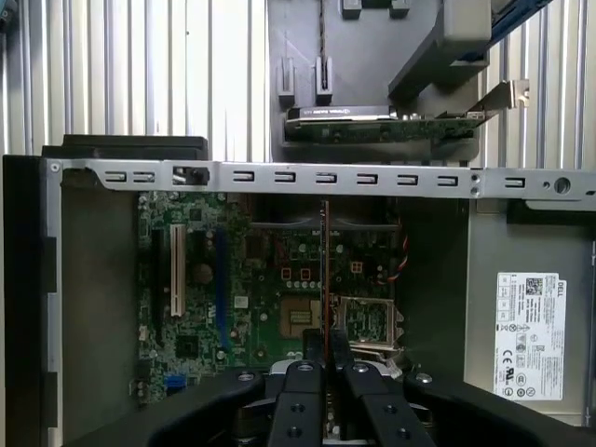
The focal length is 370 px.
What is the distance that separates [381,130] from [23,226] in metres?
0.258

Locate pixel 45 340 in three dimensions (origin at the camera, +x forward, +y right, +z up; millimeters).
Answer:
(203, -142, -63)

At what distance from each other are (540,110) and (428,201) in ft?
0.653

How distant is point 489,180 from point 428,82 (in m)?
0.159

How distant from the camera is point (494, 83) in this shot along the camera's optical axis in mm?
368

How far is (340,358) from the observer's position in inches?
5.22

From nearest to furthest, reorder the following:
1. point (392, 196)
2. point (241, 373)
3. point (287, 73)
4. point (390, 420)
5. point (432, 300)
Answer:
point (390, 420), point (241, 373), point (392, 196), point (432, 300), point (287, 73)

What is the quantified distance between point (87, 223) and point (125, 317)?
105 mm

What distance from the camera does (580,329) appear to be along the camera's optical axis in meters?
0.220

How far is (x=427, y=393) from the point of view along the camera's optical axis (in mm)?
105

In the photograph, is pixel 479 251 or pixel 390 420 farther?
pixel 479 251

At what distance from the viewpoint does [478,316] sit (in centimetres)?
21.9

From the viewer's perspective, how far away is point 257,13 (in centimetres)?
35.8

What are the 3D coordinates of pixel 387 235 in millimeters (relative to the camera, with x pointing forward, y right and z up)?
(357, 87, -8)

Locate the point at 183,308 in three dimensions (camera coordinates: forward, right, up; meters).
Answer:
(0.353, -0.110, -0.078)

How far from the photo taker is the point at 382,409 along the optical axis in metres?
0.091

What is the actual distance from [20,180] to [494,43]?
13.67 inches

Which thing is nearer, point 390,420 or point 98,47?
point 390,420

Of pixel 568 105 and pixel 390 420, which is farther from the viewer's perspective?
pixel 568 105

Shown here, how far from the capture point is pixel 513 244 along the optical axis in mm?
216

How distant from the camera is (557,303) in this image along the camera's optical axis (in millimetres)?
219

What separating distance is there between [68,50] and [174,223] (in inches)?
7.85

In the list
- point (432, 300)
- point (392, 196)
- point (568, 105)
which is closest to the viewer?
point (392, 196)
